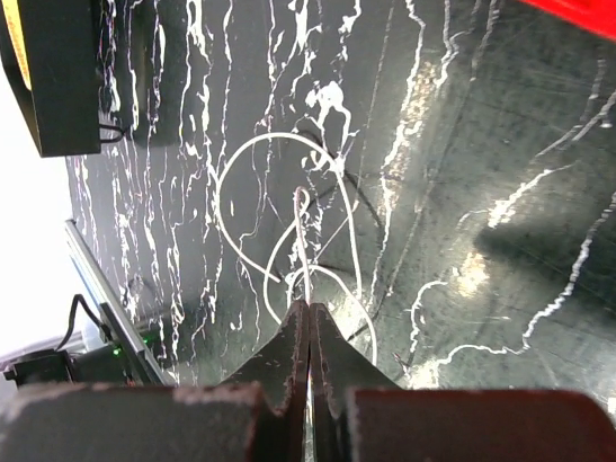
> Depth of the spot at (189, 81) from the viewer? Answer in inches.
11.8 in
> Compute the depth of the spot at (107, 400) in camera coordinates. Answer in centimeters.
3.3 cm
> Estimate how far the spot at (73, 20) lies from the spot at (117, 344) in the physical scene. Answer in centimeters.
41.8 cm
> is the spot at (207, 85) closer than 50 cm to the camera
Yes
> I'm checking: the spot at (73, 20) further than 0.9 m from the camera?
No
